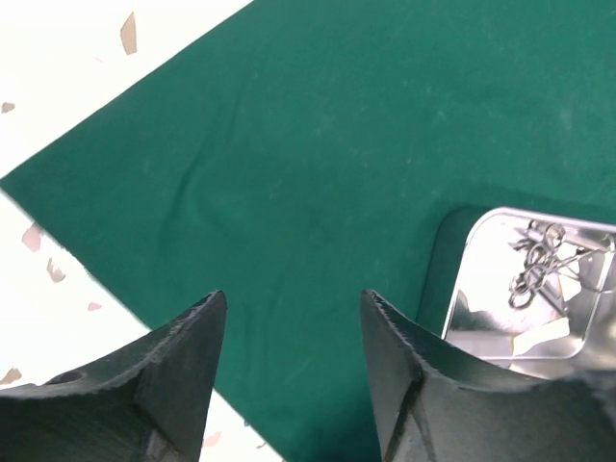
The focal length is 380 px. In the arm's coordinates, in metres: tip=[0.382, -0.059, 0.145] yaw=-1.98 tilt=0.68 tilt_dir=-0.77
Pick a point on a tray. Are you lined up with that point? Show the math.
Tray: pixel (491, 288)
Where the gripper would land if it went straight down: (250, 231)
Error right in the picture ≈ 0.219 m
Error up in the picture ≈ -0.064 m
Picture right, in the arm's axes = (cos(yaw), sin(yaw)) = (cos(-1.98), sin(-1.98)) = (-0.398, -0.917)
Picture up, in the arm's axes = (-sin(yaw), cos(yaw)) = (0.917, -0.398)
Move = error right · picture right + error up · picture up = 0.219 · (-0.398, -0.917) + (-0.064) · (0.917, -0.398) = (-0.146, -0.175) m
Goal = tip + move = (0.382, -0.059) + (-0.146, -0.175) = (0.236, -0.234) m
Distance to move = √((-0.146)² + (-0.175)²) = 0.228 m
Lined up (within 0.02 m)? 0.228 ≥ 0.02, so no
